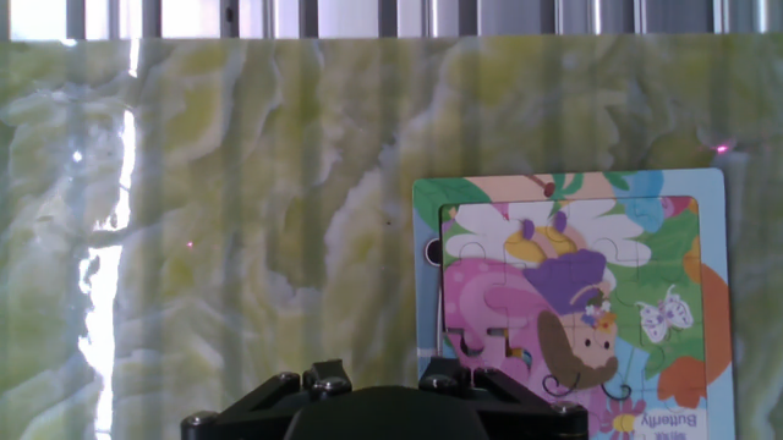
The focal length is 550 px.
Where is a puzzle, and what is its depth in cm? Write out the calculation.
Position in the image: (571, 289)
Endpoints: (417, 313), (728, 303)
Apparent size = sqrt((728 - 417)^2 + (313 - 303)^2) = 311 px
Actual size ≈ 14.6 cm
Depth = focal length * actual size / apparent size = 550 * 14.6 / 311 = 25.8 cm
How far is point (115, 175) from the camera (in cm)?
27.8
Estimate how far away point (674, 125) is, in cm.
26.7
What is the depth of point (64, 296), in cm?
27.8
